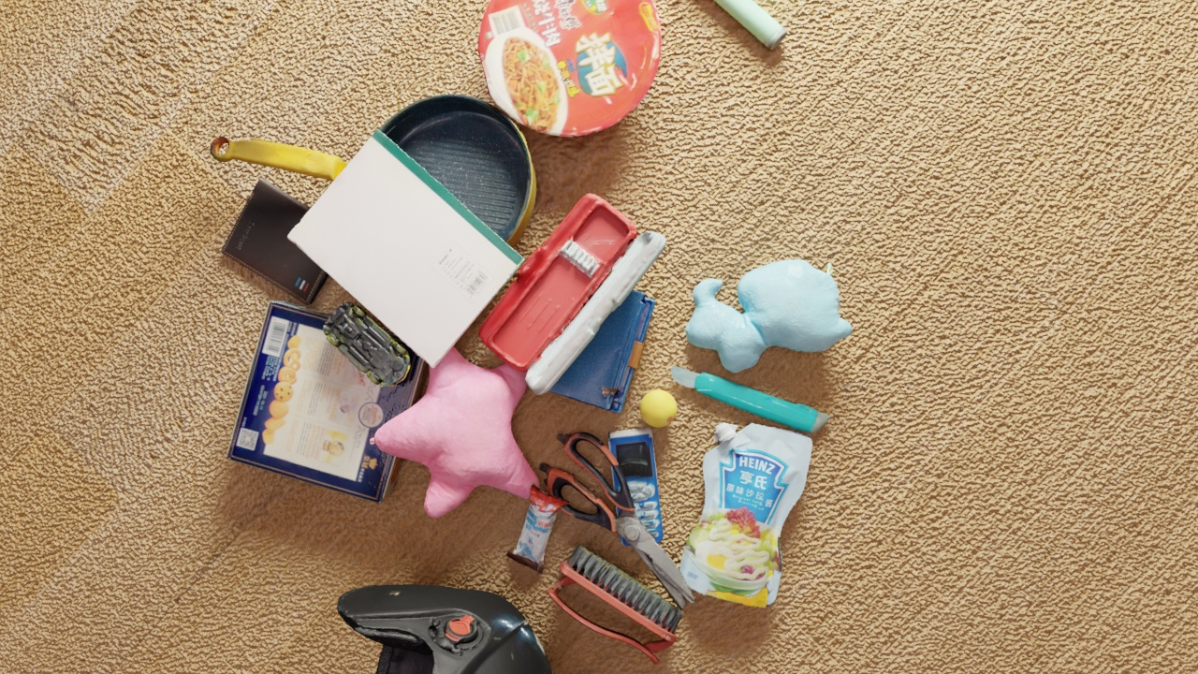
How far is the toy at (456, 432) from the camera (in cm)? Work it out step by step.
Edges: (452, 348), (452, 509)
Real span ≈ 17.2 cm
Apparent span = 509 - 348 = 161 px
Focal length ≈ 860 px
Distance from the camera = focal length · real span / apparent span = 860 · 17.2 / 161 = 91.9 cm
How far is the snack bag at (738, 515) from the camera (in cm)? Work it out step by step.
Edges: (765, 425), (724, 600)
Real span ≈ 19.3 cm
Apparent span = √((765 - 724)² + (600 - 425)²) = 180 px
Distance from the camera = focal length · real span / apparent span = 860 · 19.3 / 180 = 92.2 cm
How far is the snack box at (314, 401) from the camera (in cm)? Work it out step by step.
Edges: (254, 357), (413, 404)
Real span ≈ 18.2 cm
Apparent span = √((413 - 254)² + (404 - 357)²) = 166 px
Distance from the camera = focal length · real span / apparent span = 860 · 18.2 / 166 = 94.3 cm
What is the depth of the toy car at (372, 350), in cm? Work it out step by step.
Edges: (332, 311), (405, 379)
Real span ≈ 10.5 cm
Apparent span = √((405 - 332)² + (379 - 311)²) = 100 px
Distance from the camera = focal length · real span / apparent span = 860 · 10.5 / 100 = 90.3 cm
